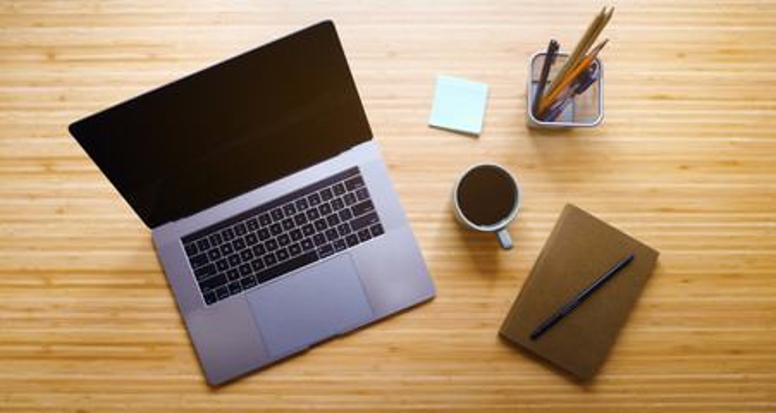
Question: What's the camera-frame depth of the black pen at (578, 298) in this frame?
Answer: 32.5 in

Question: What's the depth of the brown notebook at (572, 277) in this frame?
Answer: 32.8 in

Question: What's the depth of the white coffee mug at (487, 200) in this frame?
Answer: 31.1 in

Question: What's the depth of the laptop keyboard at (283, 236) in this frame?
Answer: 31.6 in

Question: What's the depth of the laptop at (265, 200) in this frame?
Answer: 31.7 in

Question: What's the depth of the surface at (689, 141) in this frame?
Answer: 33.8 in

